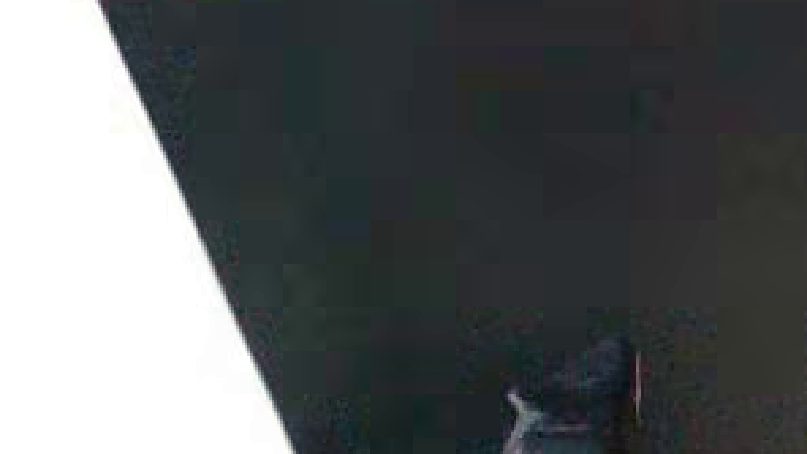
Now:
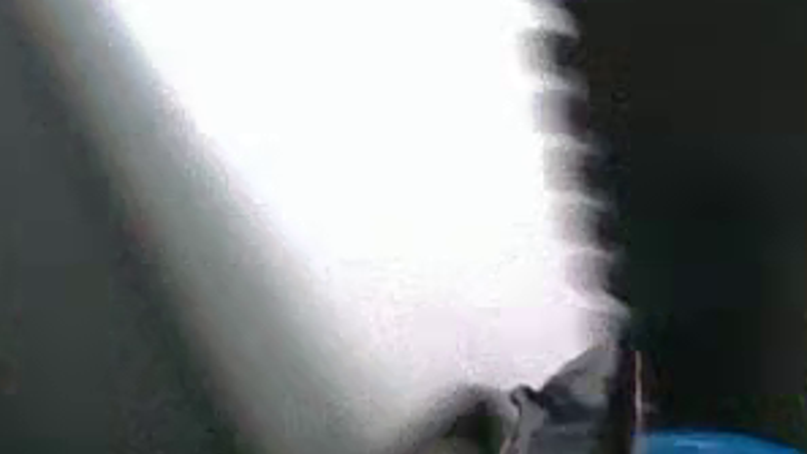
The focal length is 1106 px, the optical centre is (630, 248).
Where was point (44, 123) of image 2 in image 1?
out of view
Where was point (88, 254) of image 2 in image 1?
out of view
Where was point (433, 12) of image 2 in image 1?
[158, 197]
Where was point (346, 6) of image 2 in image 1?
[37, 180]
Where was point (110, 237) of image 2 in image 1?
out of view
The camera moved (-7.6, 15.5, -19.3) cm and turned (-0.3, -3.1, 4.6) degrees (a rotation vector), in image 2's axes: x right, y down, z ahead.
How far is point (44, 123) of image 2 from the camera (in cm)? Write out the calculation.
Match in image 1: out of view, so can't triangulate
Estimated depth ≈ 79.6 cm
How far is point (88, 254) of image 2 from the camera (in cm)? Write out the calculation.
Match in image 1: out of view, so can't triangulate
Estimated depth ≈ 82.5 cm
